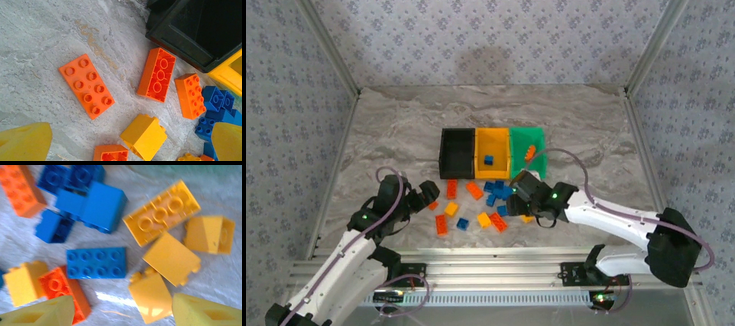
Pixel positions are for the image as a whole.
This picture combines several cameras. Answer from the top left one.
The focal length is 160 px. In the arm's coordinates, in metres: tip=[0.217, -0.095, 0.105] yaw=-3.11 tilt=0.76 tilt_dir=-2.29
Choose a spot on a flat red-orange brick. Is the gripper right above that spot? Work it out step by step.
Flat red-orange brick: at (87, 86)
Where the gripper would land: (86, 111)
Offset right in the image ≈ 0.001 m
Offset up in the image ≈ 0.025 m
Image right, in the arm's axes = (cos(yaw), sin(yaw)) = (cos(-3.11), sin(-3.11)) = (-1.000, -0.032)
Image up, in the arm's axes = (-sin(yaw), cos(yaw)) = (0.032, -1.000)
Move = offset right × image right + offset up × image up = 0.001 × (-1.000, -0.032) + 0.025 × (0.032, -1.000) = (0.000, -0.025) m
Target = tip + move = (0.217, -0.095) + (0.000, -0.025) = (0.217, -0.120) m
Distance to move = √(0.000² + (-0.025)²) = 0.025 m
Lined up (within 0.02 m)? 0.025 ≥ 0.02, so no
